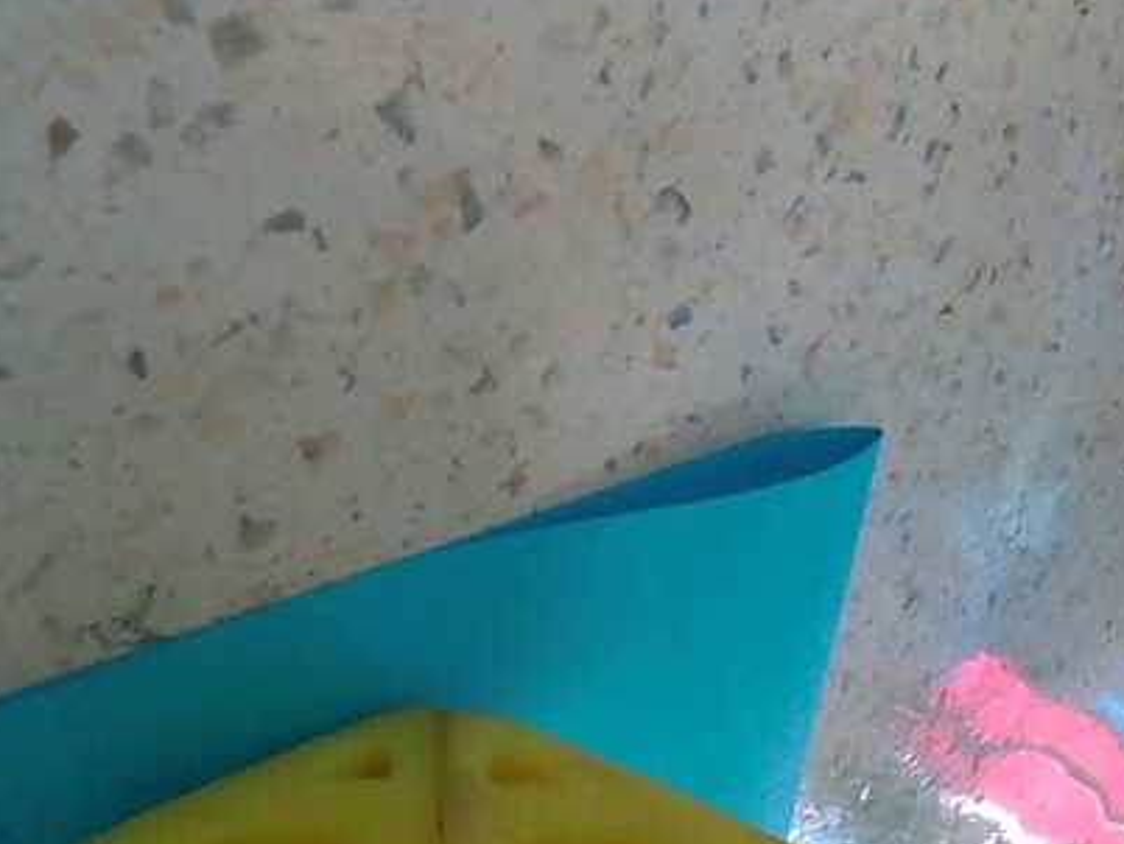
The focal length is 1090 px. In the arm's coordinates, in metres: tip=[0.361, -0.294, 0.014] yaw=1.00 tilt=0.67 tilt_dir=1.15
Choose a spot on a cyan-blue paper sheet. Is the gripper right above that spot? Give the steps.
Cyan-blue paper sheet: at (652, 619)
Going straight down, the gripper lands at: (427, 761)
Error right in the picture ~ 0.025 m
Error up in the picture ~ 0.005 m
Picture right, in the arm's axes = (cos(yaw), sin(yaw)) = (cos(1.00), sin(1.00)) = (0.540, 0.841)
Picture up, in the arm's axes = (-sin(yaw), cos(yaw)) = (-0.841, 0.540)
Move = error right * picture right + error up * picture up = 0.025 * (0.540, 0.841) + 0.005 * (-0.841, 0.540) = (0.009, 0.024) m
New position = tip + move = (0.361, -0.294) + (0.009, 0.024) = (0.370, -0.270) m
Distance to move = sqrt(0.009**2 + 0.024**2) = 0.026 m
Lined up (within 0.02 m)? 0.026 >= 0.02, so no
